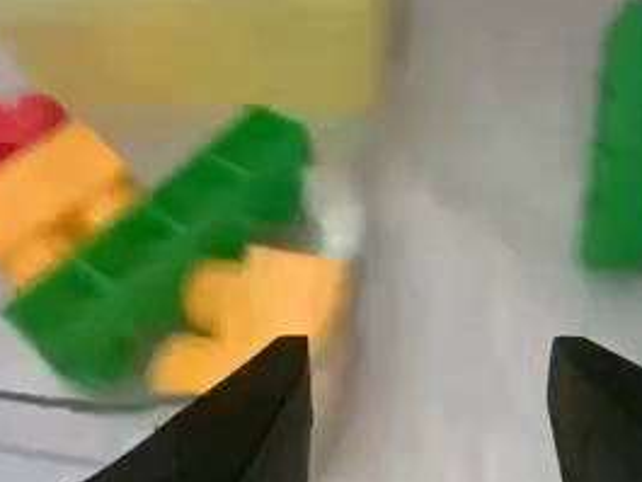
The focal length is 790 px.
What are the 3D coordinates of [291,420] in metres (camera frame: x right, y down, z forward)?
(-0.003, 0.020, 0.086)

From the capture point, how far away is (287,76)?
13.75 inches

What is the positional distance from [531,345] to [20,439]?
196 mm

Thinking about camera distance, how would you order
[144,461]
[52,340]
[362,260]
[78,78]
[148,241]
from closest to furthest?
[144,461]
[52,340]
[148,241]
[362,260]
[78,78]

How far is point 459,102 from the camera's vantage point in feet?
1.204

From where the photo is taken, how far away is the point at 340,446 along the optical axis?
0.930ft

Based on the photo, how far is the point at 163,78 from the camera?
36.2 centimetres

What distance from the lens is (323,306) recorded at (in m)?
0.274

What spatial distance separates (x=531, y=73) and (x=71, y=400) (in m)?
0.252

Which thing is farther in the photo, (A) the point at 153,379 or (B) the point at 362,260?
(B) the point at 362,260

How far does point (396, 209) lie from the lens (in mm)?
337

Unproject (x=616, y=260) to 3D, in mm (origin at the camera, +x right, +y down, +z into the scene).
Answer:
(114, 7, 300)

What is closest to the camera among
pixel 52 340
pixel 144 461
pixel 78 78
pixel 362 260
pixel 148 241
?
pixel 144 461

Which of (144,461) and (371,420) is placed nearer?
(144,461)

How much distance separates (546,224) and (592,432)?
249 millimetres

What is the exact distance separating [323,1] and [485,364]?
6.08 inches

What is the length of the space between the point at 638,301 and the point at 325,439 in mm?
133

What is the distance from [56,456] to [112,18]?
0.178 metres

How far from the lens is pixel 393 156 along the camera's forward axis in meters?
0.353

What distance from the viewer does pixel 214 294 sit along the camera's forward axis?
285 mm

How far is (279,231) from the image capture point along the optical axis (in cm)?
32.4

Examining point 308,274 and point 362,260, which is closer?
point 308,274

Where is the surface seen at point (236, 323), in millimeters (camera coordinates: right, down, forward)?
(-29, 29, 274)
